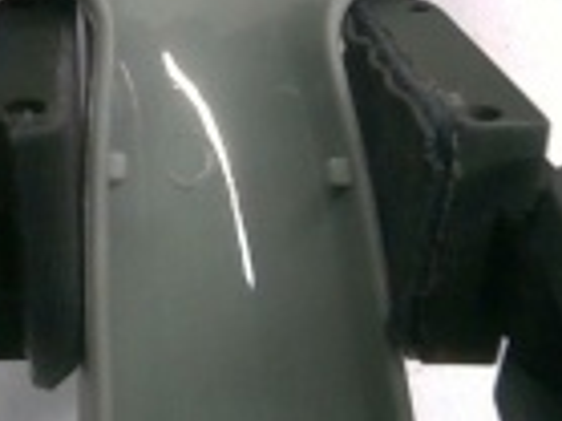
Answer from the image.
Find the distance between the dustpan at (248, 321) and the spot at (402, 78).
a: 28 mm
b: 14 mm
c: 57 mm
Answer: a
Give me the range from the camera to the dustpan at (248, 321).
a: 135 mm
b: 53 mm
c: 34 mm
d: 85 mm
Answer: d
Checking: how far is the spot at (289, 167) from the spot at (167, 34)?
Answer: 20 mm
